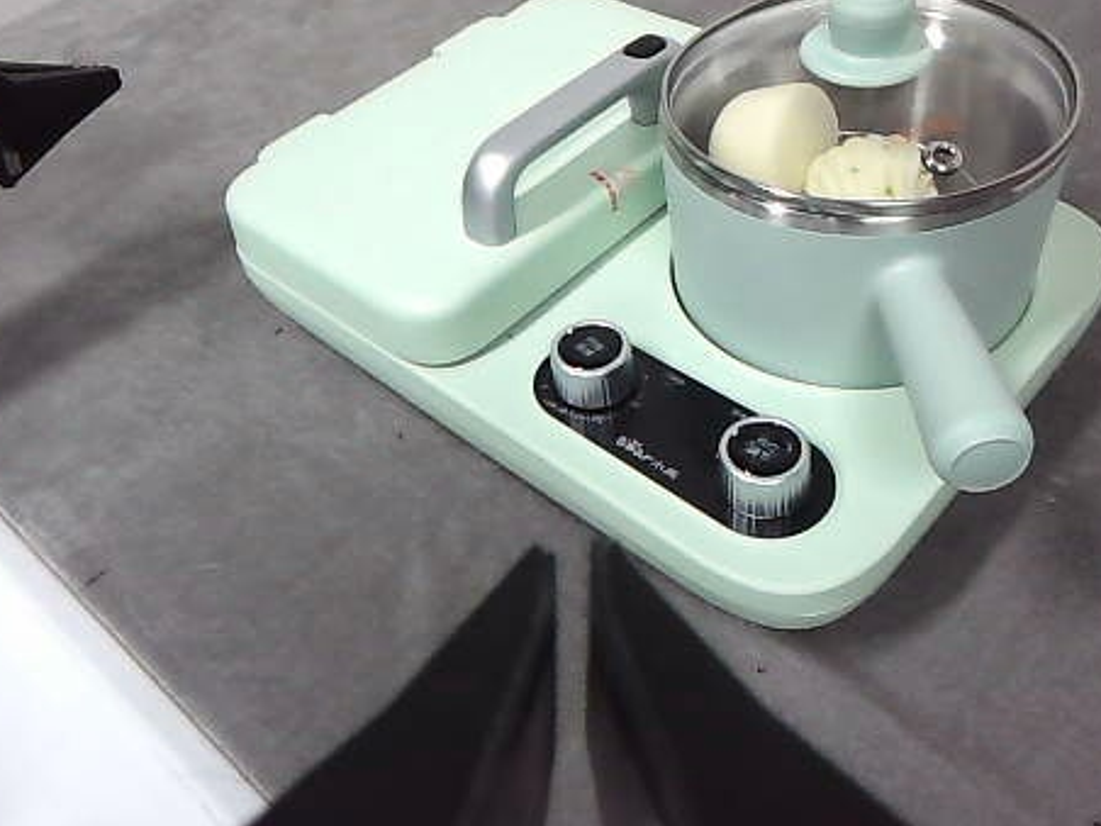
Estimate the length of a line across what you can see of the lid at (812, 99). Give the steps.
Physical span ~ 15.4 cm
Edges: (663, 99), (1080, 99)
Span in pixels = 1080 - 663 = 417 px
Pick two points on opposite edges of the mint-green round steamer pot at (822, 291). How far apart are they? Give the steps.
Physical span ~ 14.2 cm
Edges: (668, 196), (1040, 250)
Span in pixels = sqrt((1040 - 668)**2 + (250 - 196)**2) = 376 px
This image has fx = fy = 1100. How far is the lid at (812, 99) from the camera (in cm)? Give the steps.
Depth = focal length * physical span / span in pixels = 1100 * 15.4 / 417 = 40.6 cm
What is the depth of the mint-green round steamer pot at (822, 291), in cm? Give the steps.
Depth = focal length * physical span / span in pixels = 1100 * 14.2 / 376 = 41.5 cm
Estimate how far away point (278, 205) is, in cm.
50.9
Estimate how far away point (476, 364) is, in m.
0.468
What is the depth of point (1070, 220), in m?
0.491
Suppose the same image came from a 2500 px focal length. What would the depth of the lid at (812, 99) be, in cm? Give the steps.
Depth = focal length * physical span / span in pixels = 2500 * 15.4 / 417 = 92.3 cm
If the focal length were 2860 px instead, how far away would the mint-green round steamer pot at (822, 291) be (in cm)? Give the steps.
Depth = focal length * physical span / span in pixels = 2860 * 14.2 / 376 = 108.0 cm
